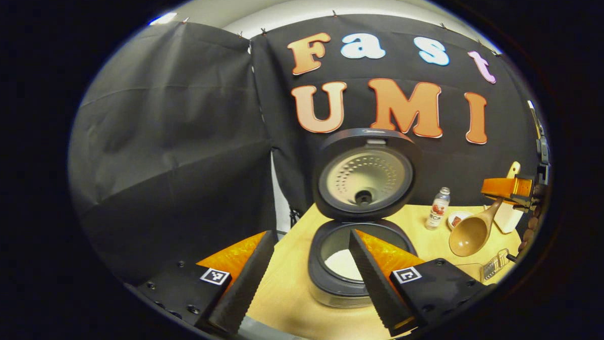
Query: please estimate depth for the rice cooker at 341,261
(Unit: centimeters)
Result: Its depth is about 34.8 cm.
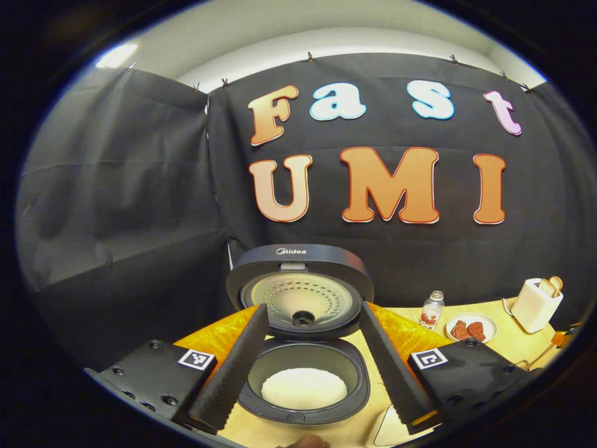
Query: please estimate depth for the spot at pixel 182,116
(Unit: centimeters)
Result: Its depth is about 82.1 cm.
